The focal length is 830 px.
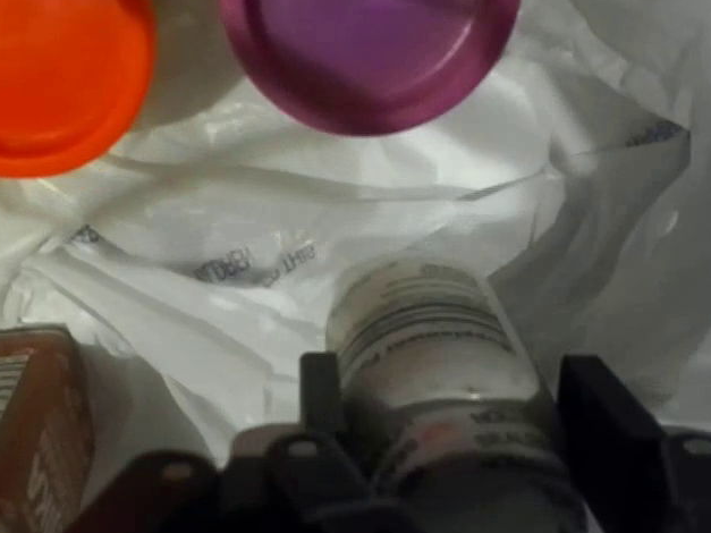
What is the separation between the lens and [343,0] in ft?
0.47

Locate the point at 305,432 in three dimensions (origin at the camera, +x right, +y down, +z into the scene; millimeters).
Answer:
(-8, 26, 126)

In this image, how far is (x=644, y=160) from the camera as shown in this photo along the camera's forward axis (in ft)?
0.67

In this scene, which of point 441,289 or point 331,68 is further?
point 441,289

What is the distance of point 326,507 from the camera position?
0.10 metres

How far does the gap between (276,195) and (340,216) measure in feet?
0.06

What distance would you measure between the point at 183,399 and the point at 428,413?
9.4 centimetres

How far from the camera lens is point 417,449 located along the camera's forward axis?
154mm

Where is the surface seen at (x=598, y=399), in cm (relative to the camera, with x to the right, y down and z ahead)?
(4.3, 2.4, 15.0)

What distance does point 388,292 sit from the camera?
7.69 inches

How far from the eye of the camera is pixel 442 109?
151mm

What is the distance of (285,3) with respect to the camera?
144 millimetres

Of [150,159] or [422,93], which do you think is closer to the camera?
[422,93]

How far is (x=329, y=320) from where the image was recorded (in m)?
0.21

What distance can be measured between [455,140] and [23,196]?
0.350 ft

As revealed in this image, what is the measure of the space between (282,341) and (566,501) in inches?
3.68

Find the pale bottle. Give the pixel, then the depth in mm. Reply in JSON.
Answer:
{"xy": [416, 331], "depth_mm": 179}

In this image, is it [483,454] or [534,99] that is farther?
[534,99]
